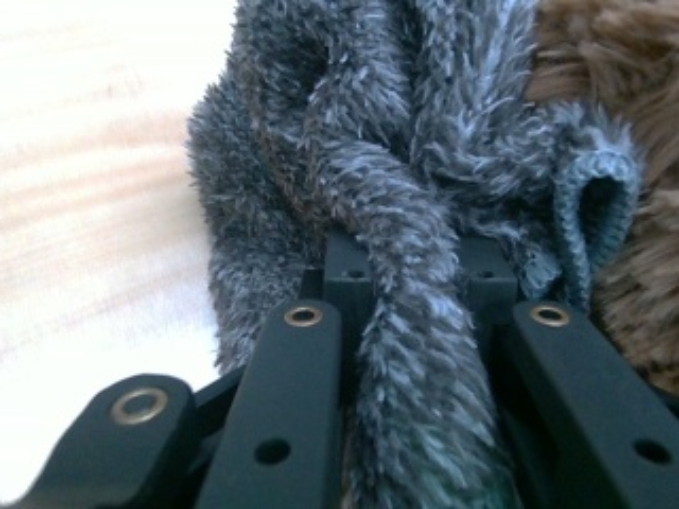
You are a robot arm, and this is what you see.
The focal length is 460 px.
Depth of the spot at pixel (170,389) from the viewer? Measure in millimetres. No need to be exact.
64 millimetres.
How far is the spot at pixel (20,437) from where the picture was taken? Measure in millimetres. No need to be exact.
122 millimetres.
How far into the scene is the spot at pixel (465,353), counting from the camera? Measure in millimetres. No need to be exact.
73 millimetres.
Please tell me the depth of the spot at pixel (15,331) as seen from the camera. Measure in millimetres. No need to be exact.
134 millimetres.
From the camera's viewpoint, is the spot at pixel (635,306) closer in than the spot at pixel (9,442)? Reply YES or NO.
YES.
I need to know if the spot at pixel (627,64) is closer than 160 millimetres to the camera. Reply YES or NO.
YES.
